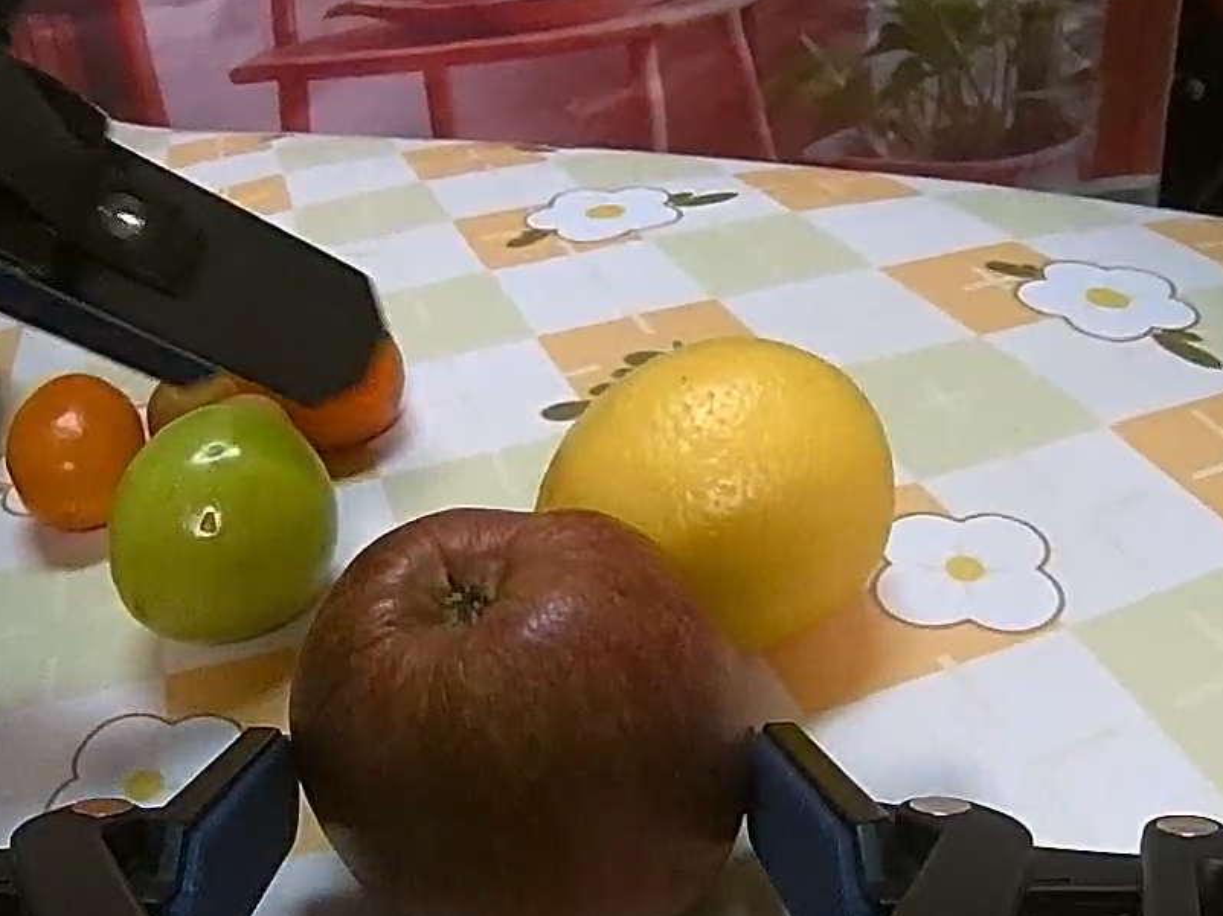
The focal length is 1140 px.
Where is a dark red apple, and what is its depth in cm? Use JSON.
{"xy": [519, 727], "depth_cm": 12.0}
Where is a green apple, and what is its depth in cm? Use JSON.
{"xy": [223, 520], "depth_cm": 20.8}
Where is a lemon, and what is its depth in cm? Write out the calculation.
Pixel: (740, 451)
Edges: (613, 385), (875, 566)
Apparent size = √((875 − 613)² + (566 − 385)²) = 318 px
True size ≈ 5.5 cm
Distance from the camera = focal length × true size / apparent size = 1140 × 5.5 / 318 = 19.7 cm
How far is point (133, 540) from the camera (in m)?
0.21
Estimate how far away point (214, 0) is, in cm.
85.7
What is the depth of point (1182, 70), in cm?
107.6
